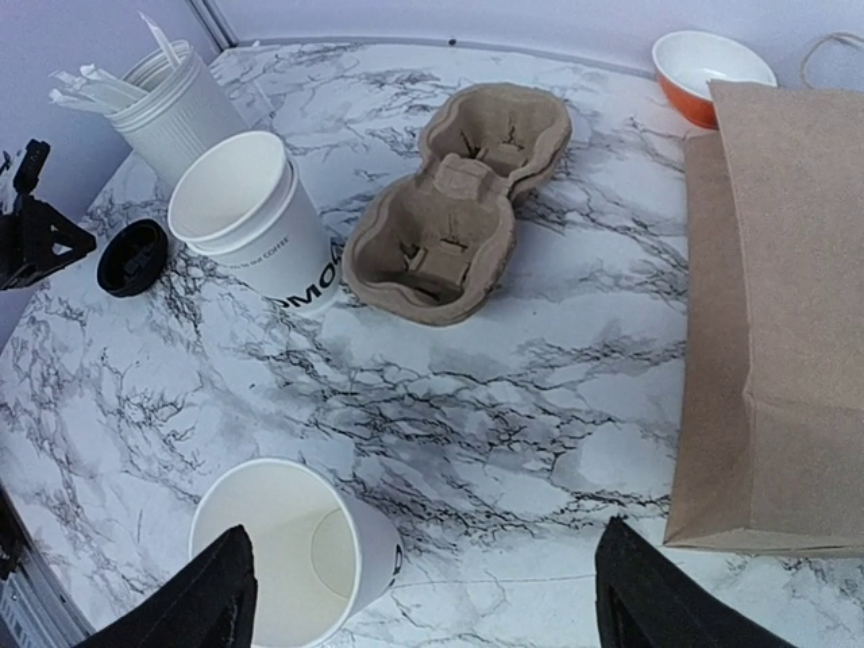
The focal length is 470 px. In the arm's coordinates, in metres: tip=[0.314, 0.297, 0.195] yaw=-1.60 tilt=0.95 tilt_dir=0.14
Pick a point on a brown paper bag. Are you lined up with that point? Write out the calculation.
Brown paper bag: at (770, 473)
Where the gripper would land, going straight down: (495, 546)
Gap right in the image ≈ 0.118 m
Gap up in the image ≈ 0.012 m
Image right, in the arm's axes = (cos(yaw), sin(yaw)) = (cos(-1.60), sin(-1.60)) = (-0.029, -1.000)
Image up, in the arm's axes = (-sin(yaw), cos(yaw)) = (1.000, -0.029)
Move = gap right × image right + gap up × image up = 0.118 × (-0.029, -1.000) + 0.012 × (1.000, -0.029) = (0.009, -0.118) m
Goal = tip + move = (0.314, 0.297) + (0.009, -0.118) = (0.323, 0.179) m
Distance to move = √(0.009² + (-0.118)²) = 0.118 m
Lined up (within 0.02 m)? 0.118 ≥ 0.02, so no
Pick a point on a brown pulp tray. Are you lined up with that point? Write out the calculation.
Brown pulp tray: at (429, 246)
Where the gripper would land, going straight down: (495, 546)
Gap right in the image ≈ -0.032 m
Gap up in the image ≈ 0.209 m
Image right, in the arm's axes = (cos(yaw), sin(yaw)) = (cos(-1.60), sin(-1.60)) = (-0.029, -1.000)
Image up, in the arm's axes = (-sin(yaw), cos(yaw)) = (1.000, -0.029)
Move = gap right × image right + gap up × image up = -0.032 × (-0.029, -1.000) + 0.209 × (1.000, -0.029) = (0.210, 0.026) m
Goal = tip + move = (0.314, 0.297) + (0.210, 0.026) = (0.524, 0.323) m
Distance to move = √(0.210² + 0.026²) = 0.212 m
Lined up (within 0.02 m)? 0.212 ≥ 0.02, so no
